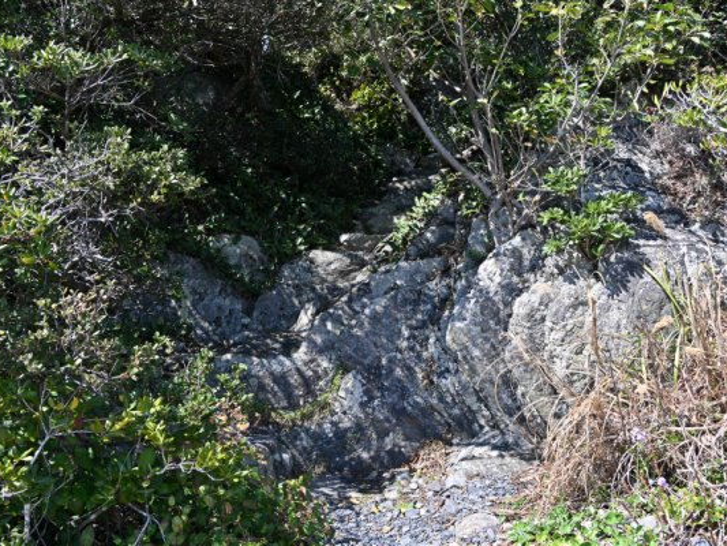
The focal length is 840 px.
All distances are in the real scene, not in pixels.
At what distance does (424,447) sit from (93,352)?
2323 millimetres

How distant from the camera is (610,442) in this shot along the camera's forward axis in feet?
14.2

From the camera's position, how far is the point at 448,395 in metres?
5.48

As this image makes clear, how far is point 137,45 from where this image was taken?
5289 mm

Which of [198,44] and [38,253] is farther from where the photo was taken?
[198,44]

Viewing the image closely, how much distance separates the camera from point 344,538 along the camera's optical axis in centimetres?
455

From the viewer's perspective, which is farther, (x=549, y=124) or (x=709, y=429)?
(x=549, y=124)

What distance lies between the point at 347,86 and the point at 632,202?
3649mm

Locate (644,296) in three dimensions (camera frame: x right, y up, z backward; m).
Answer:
(1.69, -0.14, -5.10)

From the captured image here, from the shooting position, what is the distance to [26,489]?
3.20 m

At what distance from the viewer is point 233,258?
641cm

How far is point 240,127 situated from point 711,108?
3.74 m

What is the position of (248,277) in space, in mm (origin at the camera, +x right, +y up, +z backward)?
(-869, -36, -6371)

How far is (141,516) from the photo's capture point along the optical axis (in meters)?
3.67

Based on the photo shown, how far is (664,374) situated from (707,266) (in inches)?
38.2

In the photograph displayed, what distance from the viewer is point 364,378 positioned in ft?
18.3

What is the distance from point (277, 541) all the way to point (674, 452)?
6.47 ft

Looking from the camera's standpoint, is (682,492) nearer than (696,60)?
Yes

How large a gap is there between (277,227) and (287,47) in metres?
1.40

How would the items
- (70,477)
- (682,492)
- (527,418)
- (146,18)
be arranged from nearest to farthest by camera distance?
1. (70,477)
2. (682,492)
3. (527,418)
4. (146,18)

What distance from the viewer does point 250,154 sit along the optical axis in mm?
7101

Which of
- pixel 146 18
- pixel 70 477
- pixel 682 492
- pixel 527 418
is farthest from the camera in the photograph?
pixel 146 18

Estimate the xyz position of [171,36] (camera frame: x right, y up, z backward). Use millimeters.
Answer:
(-1373, 1690, -5993)
